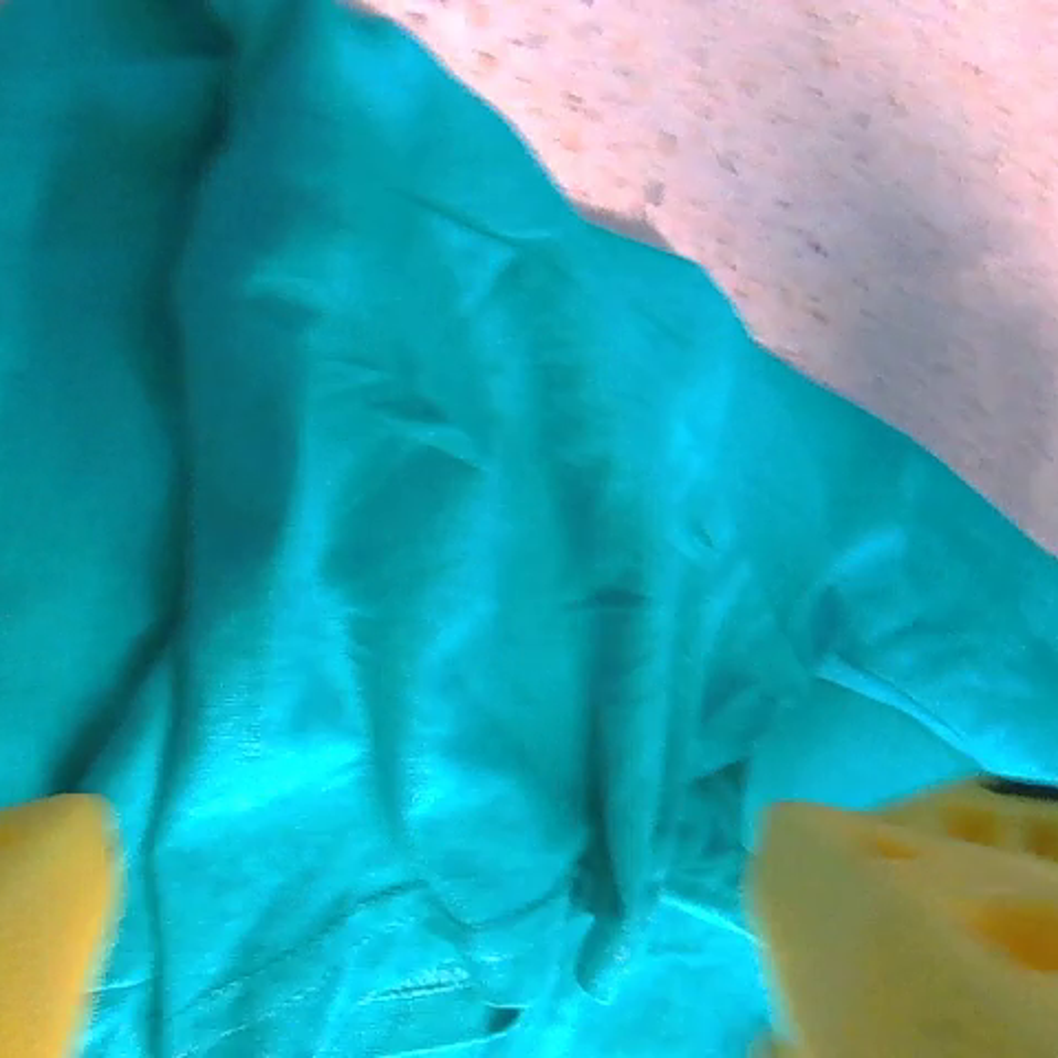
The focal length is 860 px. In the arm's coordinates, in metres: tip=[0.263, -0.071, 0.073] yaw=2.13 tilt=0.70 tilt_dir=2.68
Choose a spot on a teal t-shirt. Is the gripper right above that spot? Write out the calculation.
Teal t-shirt: pixel (265, 483)
Spot straight below the gripper: (257, 721)
Offset right in the image ≈ 0.003 m
Offset up in the image ≈ 0.036 m
Image right, in the arm's axes = (cos(yaw), sin(yaw)) = (cos(2.13), sin(2.13)) = (-0.531, 0.848)
Image up, in the arm's axes = (-sin(yaw), cos(yaw)) = (-0.848, -0.531)
Move = offset right × image right + offset up × image up = 0.003 × (-0.531, 0.848) + 0.036 × (-0.848, -0.531) = (-0.032, -0.017) m
Goal = tip + move = (0.263, -0.071) + (-0.032, -0.017) = (0.231, -0.088) m
Length of the move = √((-0.032)² + (-0.017)²) = 0.036 m
Lined up (within 0.02 m)? 0.036 ≥ 0.02, so no
